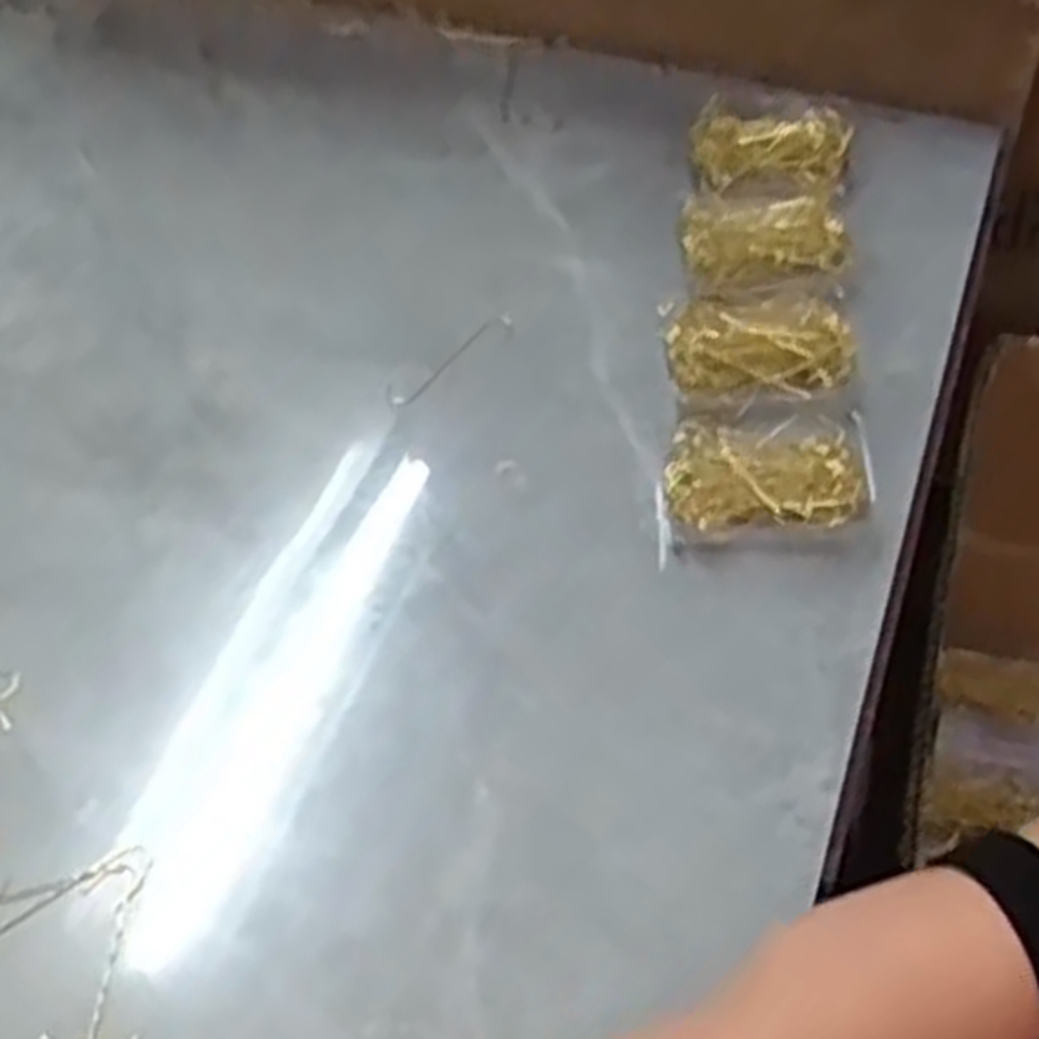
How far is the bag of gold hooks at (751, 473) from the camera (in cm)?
51.3
